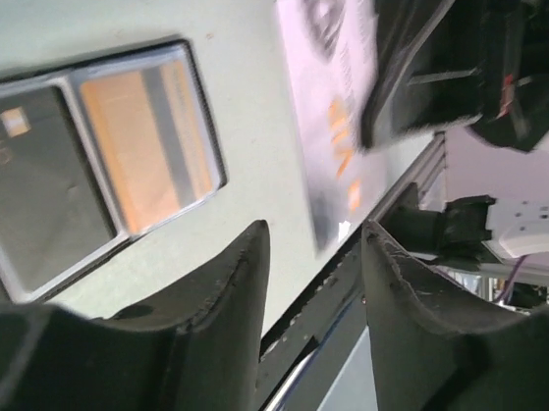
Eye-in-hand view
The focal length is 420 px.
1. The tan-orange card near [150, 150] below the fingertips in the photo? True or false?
false
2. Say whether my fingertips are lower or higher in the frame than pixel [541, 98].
lower
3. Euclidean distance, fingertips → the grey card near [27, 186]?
about 0.140 meters
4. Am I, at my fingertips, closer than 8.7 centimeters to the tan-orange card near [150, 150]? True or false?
false
